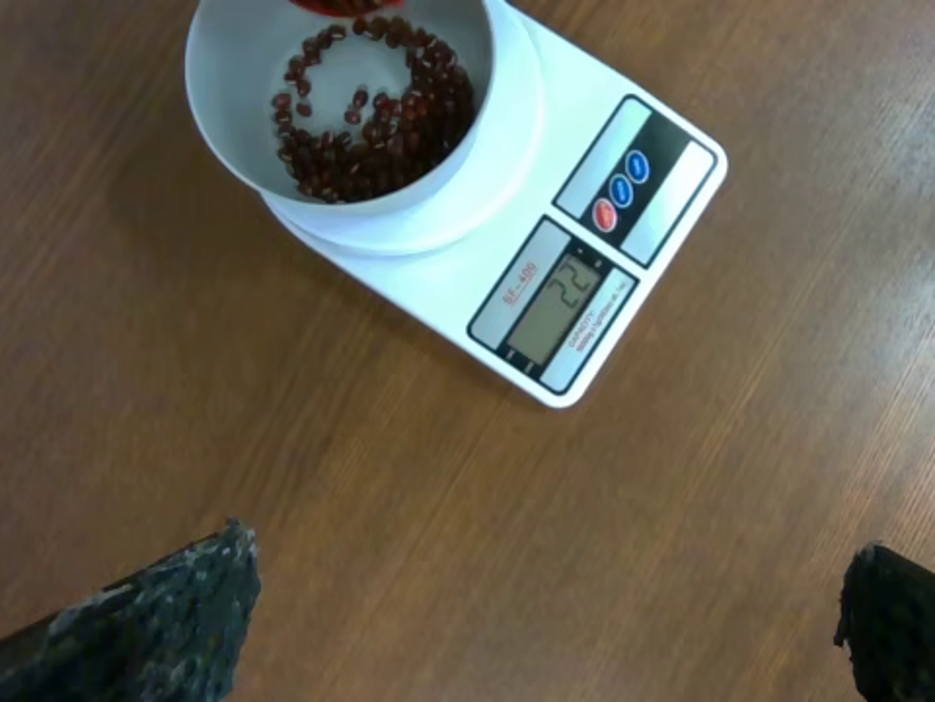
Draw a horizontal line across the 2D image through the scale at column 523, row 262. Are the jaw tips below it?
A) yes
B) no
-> A) yes
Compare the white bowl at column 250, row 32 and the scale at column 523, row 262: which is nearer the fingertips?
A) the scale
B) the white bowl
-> A) the scale
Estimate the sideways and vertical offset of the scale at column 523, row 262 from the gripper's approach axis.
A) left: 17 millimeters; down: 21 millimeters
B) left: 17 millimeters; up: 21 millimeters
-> A) left: 17 millimeters; down: 21 millimeters
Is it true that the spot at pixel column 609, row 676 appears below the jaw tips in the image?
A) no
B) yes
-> B) yes
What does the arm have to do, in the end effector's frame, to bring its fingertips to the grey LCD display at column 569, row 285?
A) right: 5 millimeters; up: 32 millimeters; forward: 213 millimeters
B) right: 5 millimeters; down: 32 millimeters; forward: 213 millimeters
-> B) right: 5 millimeters; down: 32 millimeters; forward: 213 millimeters
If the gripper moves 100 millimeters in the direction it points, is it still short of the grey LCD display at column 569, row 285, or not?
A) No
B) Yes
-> B) Yes
